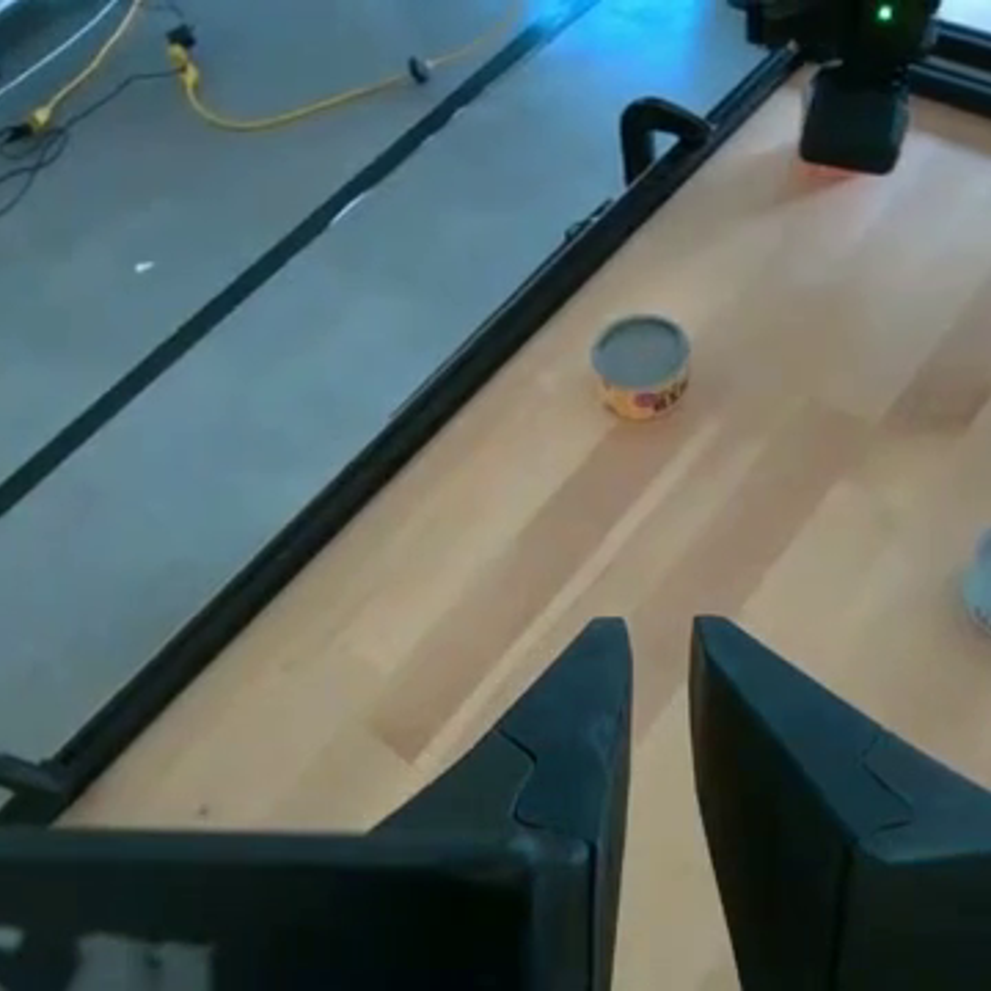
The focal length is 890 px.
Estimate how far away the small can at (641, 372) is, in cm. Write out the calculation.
True size ≈ 7.1 cm
Edge pixels: (641, 317), (641, 419)
Apparent size = 419 − 317 = 102 px
Depth = focal length × true size ÷ apparent size = 890 × 7.1 ÷ 102 = 62.0 cm
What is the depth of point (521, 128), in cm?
220.5
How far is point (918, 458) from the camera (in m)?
0.556
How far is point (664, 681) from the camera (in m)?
0.506
